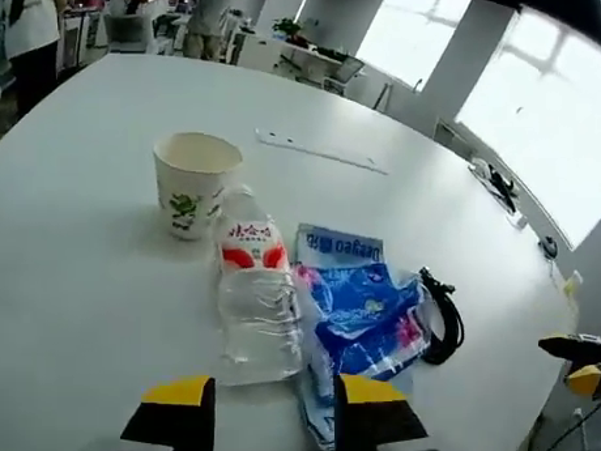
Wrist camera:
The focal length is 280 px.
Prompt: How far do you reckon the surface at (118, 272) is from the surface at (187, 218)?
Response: 75 mm.

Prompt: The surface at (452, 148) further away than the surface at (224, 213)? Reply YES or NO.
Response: YES.

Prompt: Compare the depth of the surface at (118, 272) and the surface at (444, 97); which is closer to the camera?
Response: The surface at (118, 272).

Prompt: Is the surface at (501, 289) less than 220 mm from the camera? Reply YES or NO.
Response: NO.

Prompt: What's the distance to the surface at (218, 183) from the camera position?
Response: 205 mm.

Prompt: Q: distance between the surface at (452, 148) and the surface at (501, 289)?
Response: 1977 mm.

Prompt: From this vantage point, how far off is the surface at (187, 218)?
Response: 218 mm.

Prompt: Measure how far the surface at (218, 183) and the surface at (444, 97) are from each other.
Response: 3203 mm.

